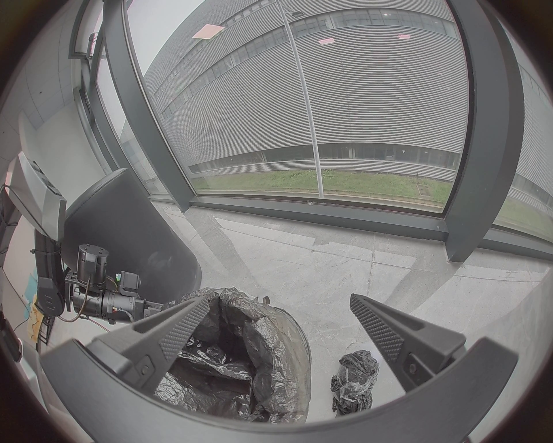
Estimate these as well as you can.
Give the depth of the spot at pixel 222,144 relative to the camera. In centimetres, please.
61.3 centimetres
Work out how far the spot at pixel 357,162 is from the camera's viewpoint. In centimetres, please.
42.3 centimetres
Tell me which of the spot at pixel 222,324 and the spot at pixel 295,161 sits nearer to the lens.
the spot at pixel 222,324
Quick one: depth of the spot at pixel 331,166 (centimetres)?
47.5 centimetres
In this photo, does the spot at pixel 210,178 lie less than 40 centimetres from the point the shot was taken from?
nope
Let me check the distance from the spot at pixel 210,178 to the spot at pixel 357,162. In centimetres, please.
75.7 centimetres
what depth is the spot at pixel 218,136 at
In centimetres, please.
59.2 centimetres
